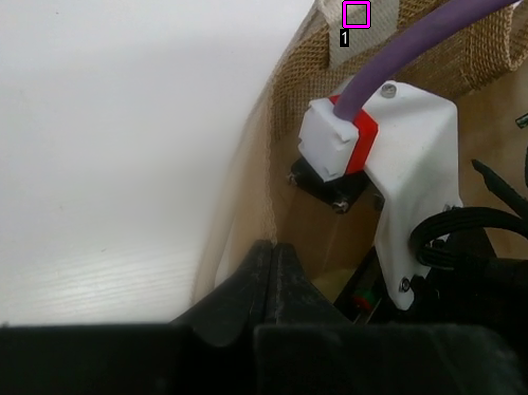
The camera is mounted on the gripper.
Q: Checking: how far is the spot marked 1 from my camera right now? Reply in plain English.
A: 6.0 inches.
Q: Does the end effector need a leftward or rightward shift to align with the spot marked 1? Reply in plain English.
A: Pretty sure it's right.
